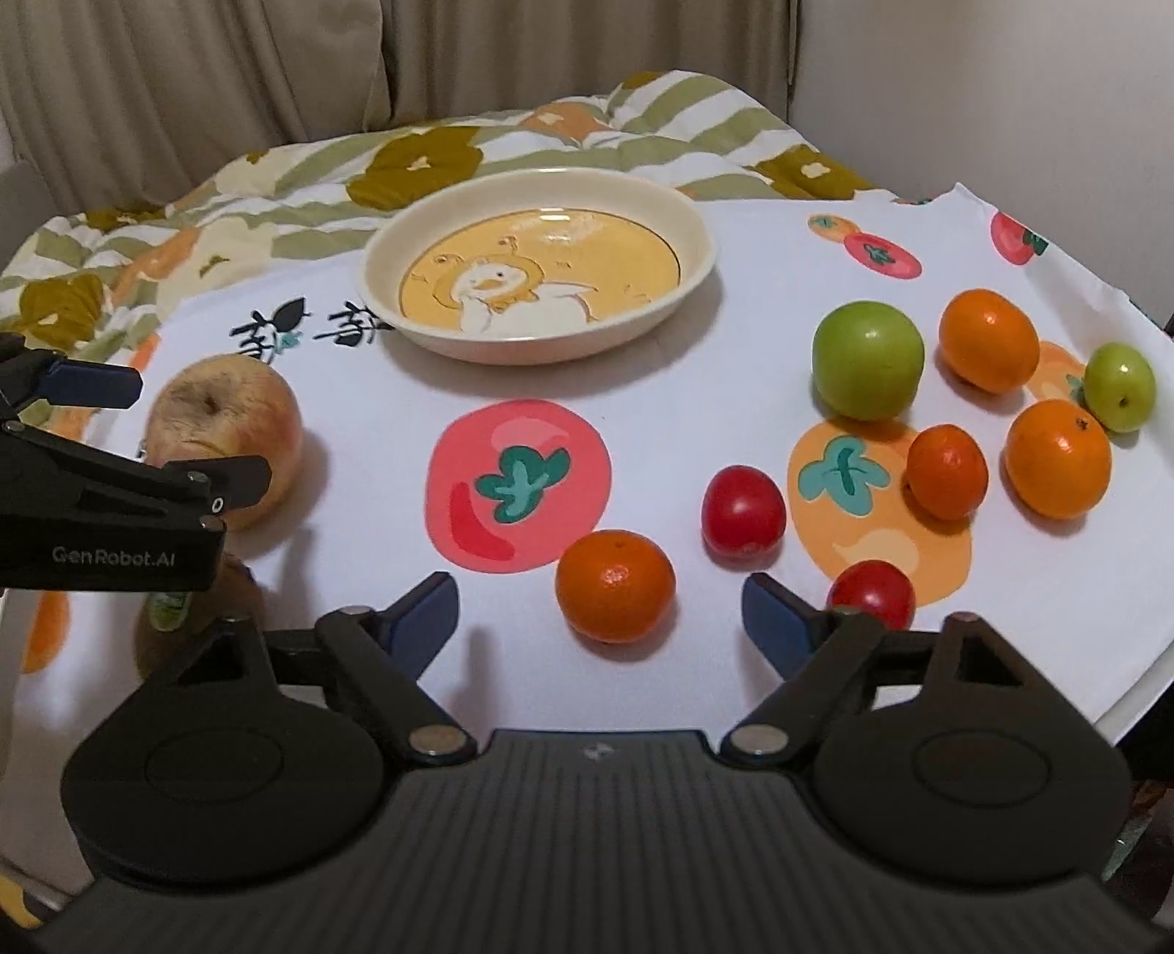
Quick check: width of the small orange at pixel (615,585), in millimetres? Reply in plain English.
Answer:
The width of the small orange at pixel (615,585) is 36 mm.
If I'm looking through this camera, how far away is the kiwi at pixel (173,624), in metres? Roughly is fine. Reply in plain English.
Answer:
The z-distance from the camera to the kiwi at pixel (173,624) is 0.13 m.
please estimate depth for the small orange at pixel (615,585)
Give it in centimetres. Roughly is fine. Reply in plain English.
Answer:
The range from the camera to the small orange at pixel (615,585) is 15 cm.
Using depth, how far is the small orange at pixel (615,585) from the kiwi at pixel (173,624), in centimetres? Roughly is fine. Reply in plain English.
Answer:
Measured point to point, the small orange at pixel (615,585) and the kiwi at pixel (173,624) are 15 cm apart.
